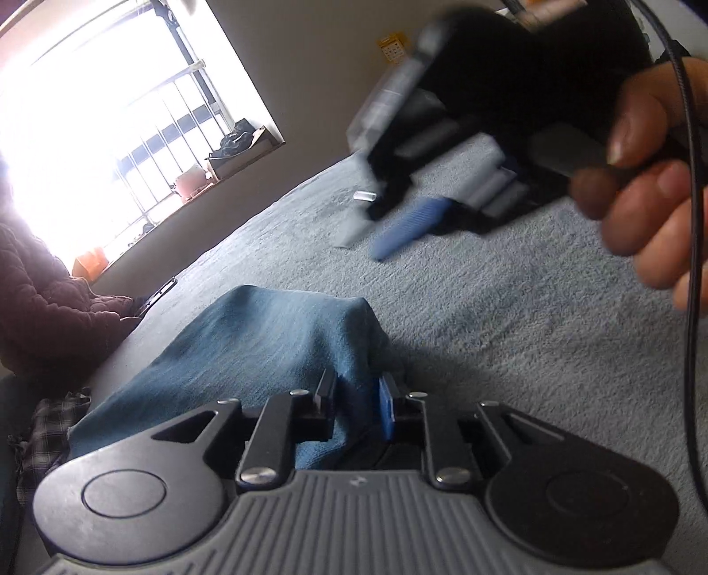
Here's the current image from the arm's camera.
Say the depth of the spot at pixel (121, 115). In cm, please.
135.1 centimeters
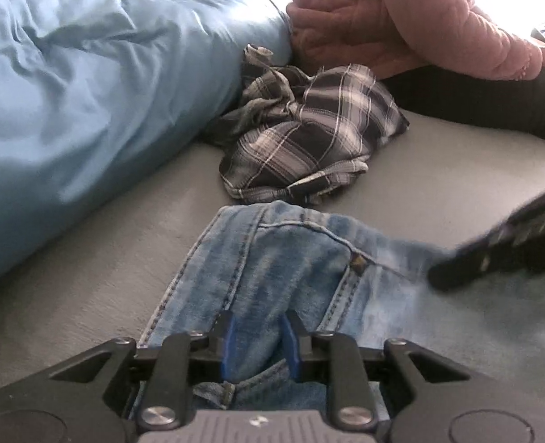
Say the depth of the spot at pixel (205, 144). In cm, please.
30.7 centimeters
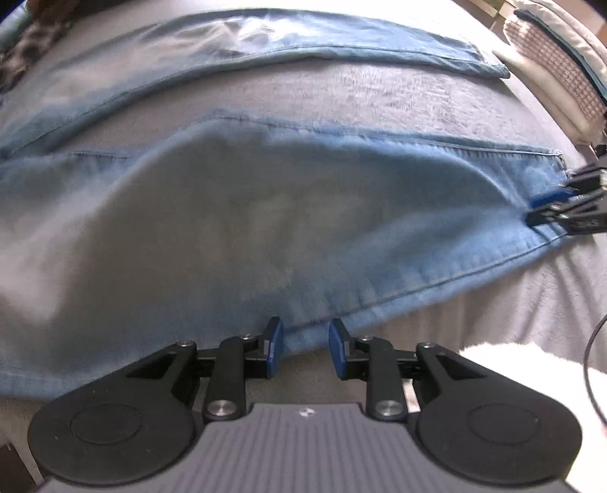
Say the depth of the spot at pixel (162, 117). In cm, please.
18.6 centimeters
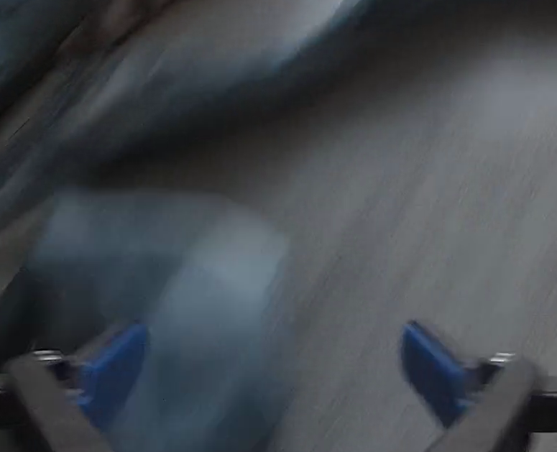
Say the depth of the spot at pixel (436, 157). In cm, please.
28.7 centimeters
